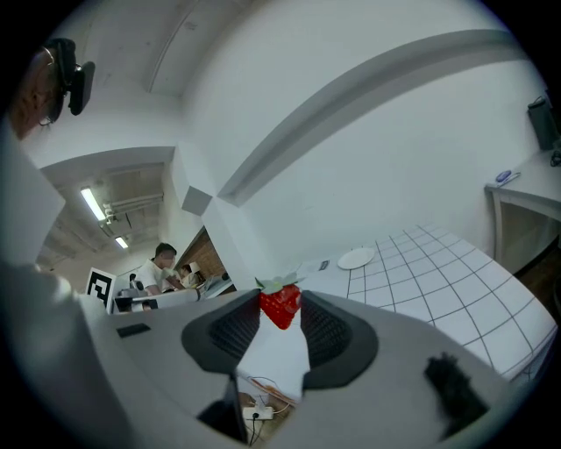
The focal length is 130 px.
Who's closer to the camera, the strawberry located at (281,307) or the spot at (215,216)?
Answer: the strawberry located at (281,307)
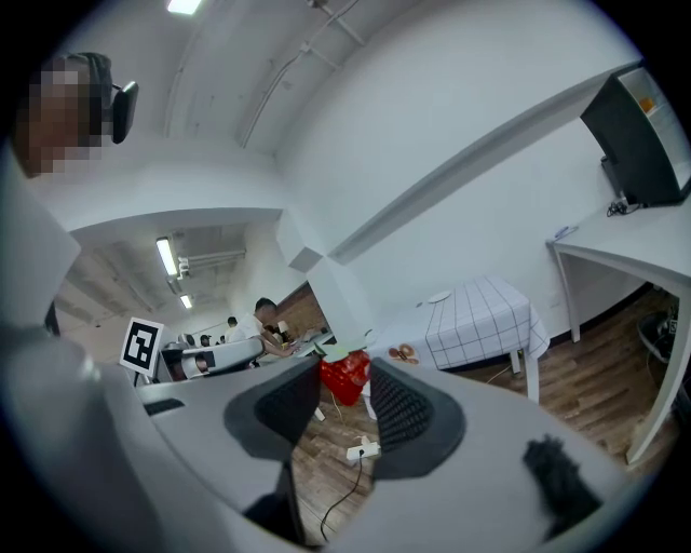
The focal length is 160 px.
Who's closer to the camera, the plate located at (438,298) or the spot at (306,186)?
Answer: the plate located at (438,298)
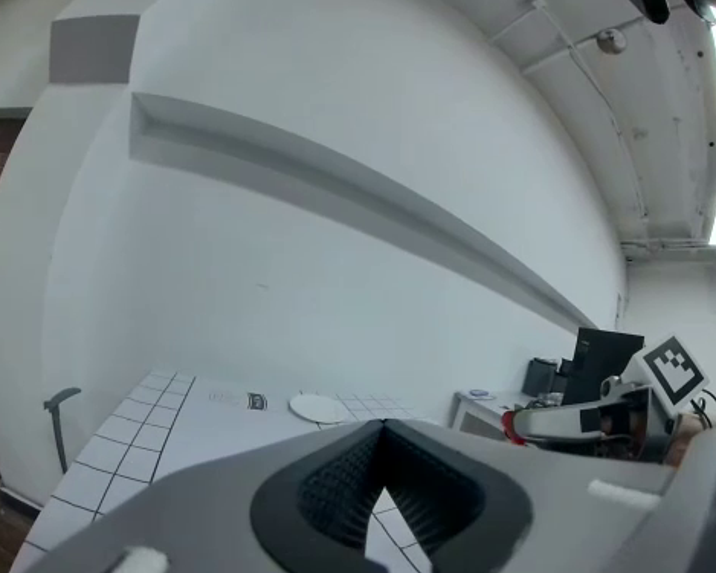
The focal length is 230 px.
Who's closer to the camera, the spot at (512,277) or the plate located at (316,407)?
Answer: the plate located at (316,407)
